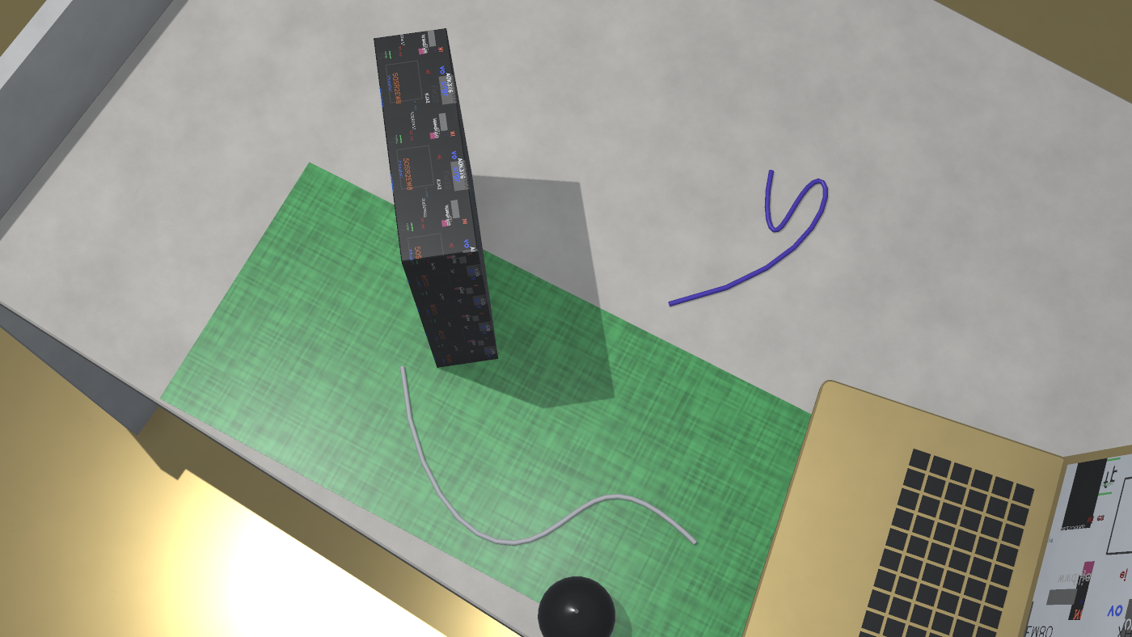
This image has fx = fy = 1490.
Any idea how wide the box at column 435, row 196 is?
6.0 centimetres.

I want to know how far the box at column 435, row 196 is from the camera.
111.7 centimetres.

